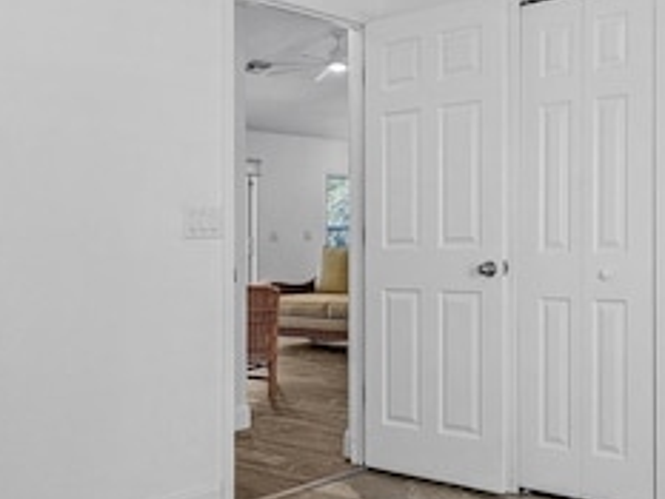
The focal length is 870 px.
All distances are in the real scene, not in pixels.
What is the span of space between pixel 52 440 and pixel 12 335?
39 cm

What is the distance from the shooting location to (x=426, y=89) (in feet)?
12.7

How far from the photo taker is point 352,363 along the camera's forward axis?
428cm

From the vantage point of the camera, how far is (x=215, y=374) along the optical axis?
349cm

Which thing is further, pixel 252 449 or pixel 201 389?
pixel 252 449

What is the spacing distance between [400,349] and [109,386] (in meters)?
1.36

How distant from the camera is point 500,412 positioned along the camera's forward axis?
363 centimetres

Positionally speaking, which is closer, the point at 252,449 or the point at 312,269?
the point at 252,449

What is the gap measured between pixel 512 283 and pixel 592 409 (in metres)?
0.61

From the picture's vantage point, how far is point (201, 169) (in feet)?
11.3

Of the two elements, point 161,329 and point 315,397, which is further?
point 315,397

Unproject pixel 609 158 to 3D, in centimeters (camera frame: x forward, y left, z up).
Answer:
(335, -111, 37)

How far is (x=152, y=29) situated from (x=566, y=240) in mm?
1816

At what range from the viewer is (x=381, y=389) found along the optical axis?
13.4ft

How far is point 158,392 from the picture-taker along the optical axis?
11.0 feet

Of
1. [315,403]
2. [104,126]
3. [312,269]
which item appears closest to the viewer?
[104,126]

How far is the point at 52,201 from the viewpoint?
10.0 ft

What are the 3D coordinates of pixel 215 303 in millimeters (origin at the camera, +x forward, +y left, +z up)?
(3494, 439, -206)

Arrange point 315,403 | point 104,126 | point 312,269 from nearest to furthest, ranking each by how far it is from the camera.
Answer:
point 104,126, point 315,403, point 312,269

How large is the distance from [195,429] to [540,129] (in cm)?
183

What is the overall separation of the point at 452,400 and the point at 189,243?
4.35 feet

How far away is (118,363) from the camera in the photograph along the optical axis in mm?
3240

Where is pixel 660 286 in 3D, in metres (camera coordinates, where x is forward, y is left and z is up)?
(3.20, -1.25, -0.14)
